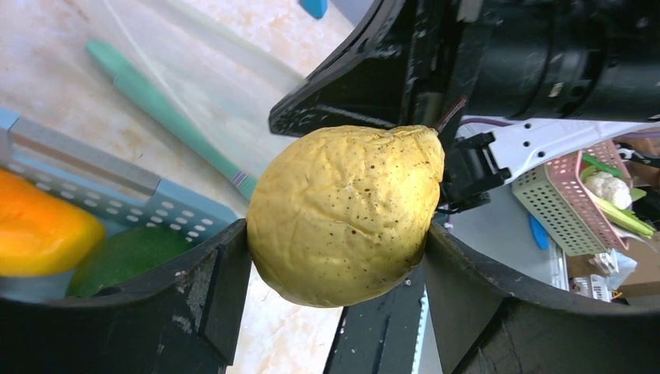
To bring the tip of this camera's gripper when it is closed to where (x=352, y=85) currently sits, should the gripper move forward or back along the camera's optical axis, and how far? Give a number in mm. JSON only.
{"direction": "forward", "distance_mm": 24}

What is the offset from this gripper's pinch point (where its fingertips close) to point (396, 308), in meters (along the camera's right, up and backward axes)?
(0.078, -0.134, -0.277)

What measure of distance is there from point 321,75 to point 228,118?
22.4 cm

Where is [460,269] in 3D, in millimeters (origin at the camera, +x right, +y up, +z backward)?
(37, -24, -98)

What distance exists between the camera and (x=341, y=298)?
0.12 metres

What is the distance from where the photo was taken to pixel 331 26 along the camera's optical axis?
1.821ft

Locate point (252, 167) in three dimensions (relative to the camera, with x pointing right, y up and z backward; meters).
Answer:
(-0.091, 0.022, -0.370)

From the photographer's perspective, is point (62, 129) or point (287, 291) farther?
point (62, 129)

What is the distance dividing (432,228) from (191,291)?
0.09 meters

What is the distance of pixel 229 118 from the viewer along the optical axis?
1.226 ft

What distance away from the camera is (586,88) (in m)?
0.15

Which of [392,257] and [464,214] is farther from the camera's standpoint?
[464,214]

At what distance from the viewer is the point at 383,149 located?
117 mm

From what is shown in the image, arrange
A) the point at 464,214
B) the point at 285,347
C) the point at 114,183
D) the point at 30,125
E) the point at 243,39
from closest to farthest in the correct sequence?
1. the point at 30,125
2. the point at 114,183
3. the point at 285,347
4. the point at 243,39
5. the point at 464,214

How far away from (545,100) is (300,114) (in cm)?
12.4

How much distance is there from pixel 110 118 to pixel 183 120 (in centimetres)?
5.9

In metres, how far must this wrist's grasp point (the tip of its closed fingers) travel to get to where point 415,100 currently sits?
0.07

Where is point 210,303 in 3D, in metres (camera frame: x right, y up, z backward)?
(-0.036, -0.034, -0.098)

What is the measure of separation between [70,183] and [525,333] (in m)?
0.27

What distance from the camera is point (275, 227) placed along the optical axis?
0.376 ft

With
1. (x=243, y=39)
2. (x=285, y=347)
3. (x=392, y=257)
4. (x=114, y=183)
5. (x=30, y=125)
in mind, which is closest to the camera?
(x=392, y=257)

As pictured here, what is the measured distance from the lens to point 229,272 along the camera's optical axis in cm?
11.4

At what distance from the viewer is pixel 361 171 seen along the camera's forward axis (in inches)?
4.42

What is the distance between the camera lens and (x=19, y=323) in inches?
1.70

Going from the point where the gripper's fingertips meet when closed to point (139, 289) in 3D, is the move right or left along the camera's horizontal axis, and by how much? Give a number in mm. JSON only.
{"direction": "left", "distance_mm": 44}

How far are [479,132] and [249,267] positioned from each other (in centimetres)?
35.8
